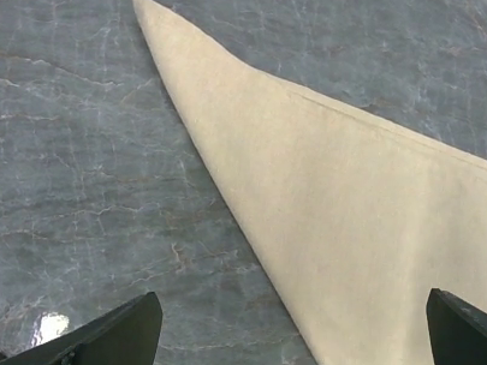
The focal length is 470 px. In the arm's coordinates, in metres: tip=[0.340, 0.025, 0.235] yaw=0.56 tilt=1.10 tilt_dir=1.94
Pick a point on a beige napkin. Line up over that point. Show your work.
Beige napkin: pixel (361, 214)
Spot straight below the gripper: (190, 322)
Gap right in the image: about 0.145 m
Gap up in the image: about 0.096 m
Image right, in the arm's axes = (cos(yaw), sin(yaw)) = (cos(0.56), sin(0.56)) = (0.847, 0.531)
Image up, in the arm's axes = (-sin(yaw), cos(yaw)) = (-0.531, 0.847)
Move = gap right * image right + gap up * image up = 0.145 * (0.847, 0.531) + 0.096 * (-0.531, 0.847) = (0.072, 0.158) m
Target = tip + move = (0.340, 0.025) + (0.072, 0.158) = (0.412, 0.183) m
Distance to move = sqrt(0.072^2 + 0.158^2) = 0.174 m
Lined up to begin with (within 0.02 m)? 0.174 >= 0.02, so no
